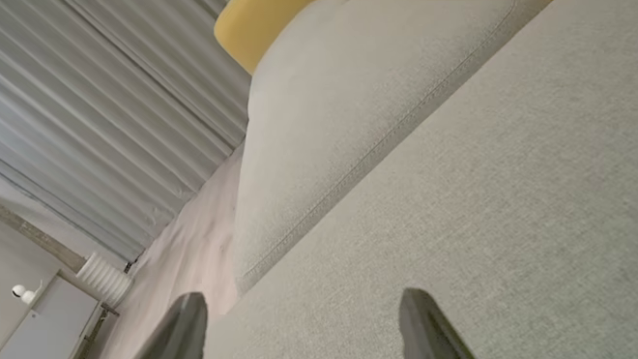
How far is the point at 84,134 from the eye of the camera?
384.1 cm

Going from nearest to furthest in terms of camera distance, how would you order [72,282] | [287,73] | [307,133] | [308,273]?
[308,273] → [307,133] → [287,73] → [72,282]

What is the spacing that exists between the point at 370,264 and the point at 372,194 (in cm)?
10.3

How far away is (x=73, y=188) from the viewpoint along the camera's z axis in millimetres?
3966

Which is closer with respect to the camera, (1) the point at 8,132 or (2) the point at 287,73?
(2) the point at 287,73

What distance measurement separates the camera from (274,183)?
2.449ft

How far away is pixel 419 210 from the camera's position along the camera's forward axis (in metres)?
0.323

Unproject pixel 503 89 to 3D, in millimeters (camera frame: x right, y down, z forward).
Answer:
(132, -63, 365)

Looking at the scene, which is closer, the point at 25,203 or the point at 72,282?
the point at 72,282

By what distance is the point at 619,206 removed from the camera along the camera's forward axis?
8.25 inches

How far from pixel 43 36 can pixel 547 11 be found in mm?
3960

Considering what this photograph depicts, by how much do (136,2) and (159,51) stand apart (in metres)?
0.352

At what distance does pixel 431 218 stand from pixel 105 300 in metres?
3.406

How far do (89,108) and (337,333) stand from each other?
3.990 metres

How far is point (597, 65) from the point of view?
0.297 metres

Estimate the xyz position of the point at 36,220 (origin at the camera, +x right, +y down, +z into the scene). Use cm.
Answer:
(-226.8, 31.3, 370.2)

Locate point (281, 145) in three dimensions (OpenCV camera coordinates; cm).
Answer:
(-6.5, -5.6, 84.0)

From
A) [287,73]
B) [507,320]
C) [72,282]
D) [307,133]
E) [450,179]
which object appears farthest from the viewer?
[72,282]

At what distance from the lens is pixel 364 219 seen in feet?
1.236

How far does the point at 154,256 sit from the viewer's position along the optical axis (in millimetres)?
3508

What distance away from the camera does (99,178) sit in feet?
12.998

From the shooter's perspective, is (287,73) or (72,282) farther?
(72,282)

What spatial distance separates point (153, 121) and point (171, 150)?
262 mm
